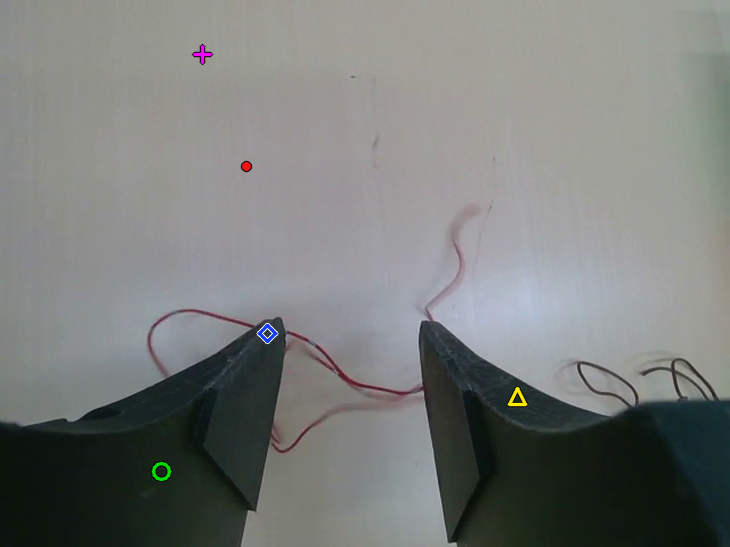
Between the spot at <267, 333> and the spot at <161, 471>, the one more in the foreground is the spot at <161, 471>.
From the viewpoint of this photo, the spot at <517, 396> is 0.084 meters away.
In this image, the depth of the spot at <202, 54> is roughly 0.242 meters.
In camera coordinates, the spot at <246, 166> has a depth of 0.239 meters.
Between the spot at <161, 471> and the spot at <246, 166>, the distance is 0.198 meters.
